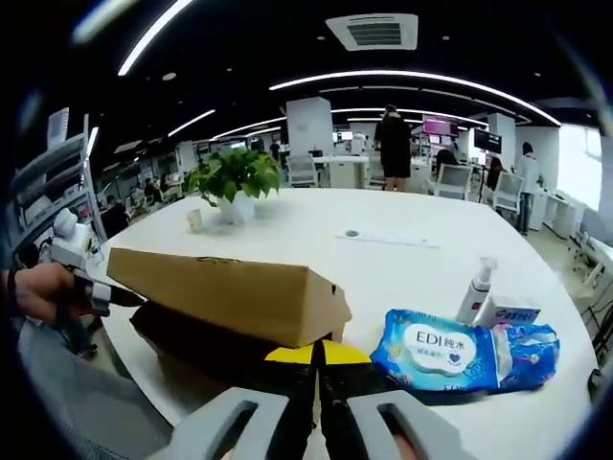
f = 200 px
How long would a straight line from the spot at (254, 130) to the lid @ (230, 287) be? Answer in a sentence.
The real-world distance between the spot at (254, 130) and the lid @ (230, 287) is approximately 647.3 cm.

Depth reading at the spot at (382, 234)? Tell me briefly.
The spot at (382, 234) sits 57.9 cm from the camera.

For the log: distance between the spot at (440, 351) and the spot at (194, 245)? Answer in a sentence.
As the crow flies, the spot at (440, 351) to the spot at (194, 245) is 72.1 cm.

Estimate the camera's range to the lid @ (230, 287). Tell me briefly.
The depth at the lid @ (230, 287) is 10.3 cm.

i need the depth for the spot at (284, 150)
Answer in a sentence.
The estimated depth of the spot at (284, 150) from the camera is 548.0 cm.

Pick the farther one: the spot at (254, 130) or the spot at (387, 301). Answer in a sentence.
Of the spot at (254, 130) and the spot at (387, 301), the one with the larger depth is the spot at (254, 130).

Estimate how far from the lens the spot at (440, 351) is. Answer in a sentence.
From the viewpoint of this photo, the spot at (440, 351) is 19.5 cm away.

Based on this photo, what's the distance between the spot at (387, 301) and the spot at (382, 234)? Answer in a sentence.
The distance of the spot at (387, 301) from the spot at (382, 234) is about 28.4 cm.

